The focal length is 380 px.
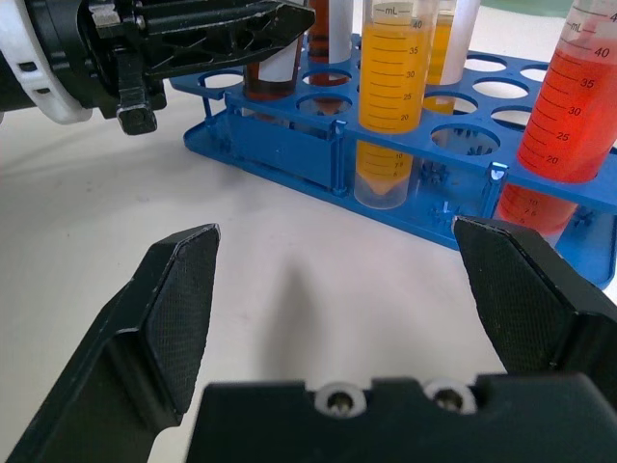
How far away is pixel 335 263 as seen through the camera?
17.3cm

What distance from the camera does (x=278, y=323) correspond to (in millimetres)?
149

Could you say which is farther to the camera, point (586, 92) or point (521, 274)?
point (586, 92)

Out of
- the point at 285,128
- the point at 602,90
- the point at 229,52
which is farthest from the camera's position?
the point at 285,128

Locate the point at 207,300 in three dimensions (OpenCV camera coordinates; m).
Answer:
(-0.024, 0.017, 0.092)

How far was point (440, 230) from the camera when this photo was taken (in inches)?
7.09

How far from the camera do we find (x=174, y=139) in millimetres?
259

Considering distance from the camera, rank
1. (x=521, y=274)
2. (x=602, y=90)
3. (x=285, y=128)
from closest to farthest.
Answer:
(x=521, y=274), (x=602, y=90), (x=285, y=128)

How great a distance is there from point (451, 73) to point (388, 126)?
0.069m

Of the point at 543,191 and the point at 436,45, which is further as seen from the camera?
the point at 436,45

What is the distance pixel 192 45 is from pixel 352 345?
129mm

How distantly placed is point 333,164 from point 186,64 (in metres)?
0.079

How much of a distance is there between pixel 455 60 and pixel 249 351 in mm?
178

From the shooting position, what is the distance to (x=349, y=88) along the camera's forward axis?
205 mm

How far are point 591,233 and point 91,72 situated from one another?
22.0cm

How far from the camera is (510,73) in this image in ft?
0.710

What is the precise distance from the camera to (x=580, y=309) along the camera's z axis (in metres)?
0.060

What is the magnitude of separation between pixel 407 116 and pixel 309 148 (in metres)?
0.049

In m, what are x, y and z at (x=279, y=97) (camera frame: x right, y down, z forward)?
(-0.014, -0.069, 0.196)

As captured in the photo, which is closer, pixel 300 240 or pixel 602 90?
pixel 602 90

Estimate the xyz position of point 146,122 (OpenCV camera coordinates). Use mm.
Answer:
(-58, -40, 138)

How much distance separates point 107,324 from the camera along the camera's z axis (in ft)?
0.201

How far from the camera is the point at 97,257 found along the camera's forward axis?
178 millimetres
